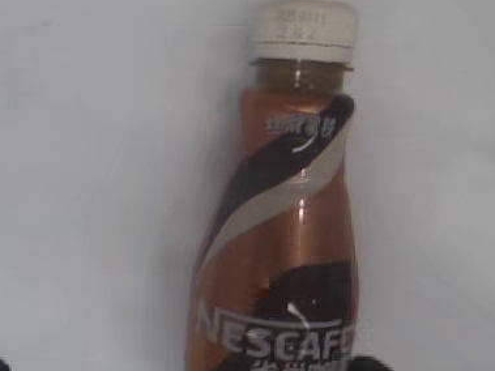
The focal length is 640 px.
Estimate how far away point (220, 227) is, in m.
0.21
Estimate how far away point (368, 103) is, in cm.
23.8
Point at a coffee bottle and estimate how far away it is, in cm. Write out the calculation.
Pixel: (273, 302)
Edge pixels: (203, 244), (354, 261)
Size in pixels = √((354 - 203)² + (261 - 244)²) = 152 px
Physical size ≈ 5.0 cm
Distance = focal length × physical size / size in pixels = 640 × 5.0 / 152 = 21.1 cm
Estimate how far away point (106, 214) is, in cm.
25.1
